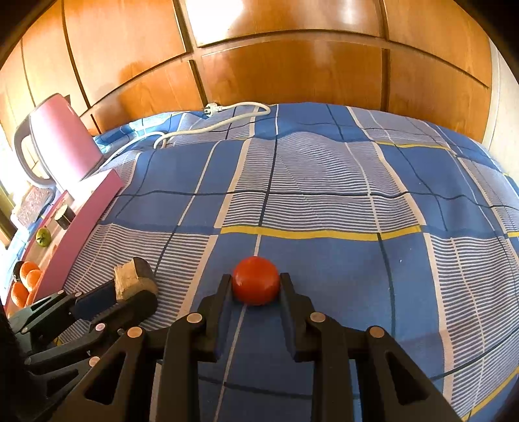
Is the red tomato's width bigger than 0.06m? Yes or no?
no
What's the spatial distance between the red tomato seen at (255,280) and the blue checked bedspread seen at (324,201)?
roughly 0.095m
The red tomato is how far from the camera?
roughly 0.105m
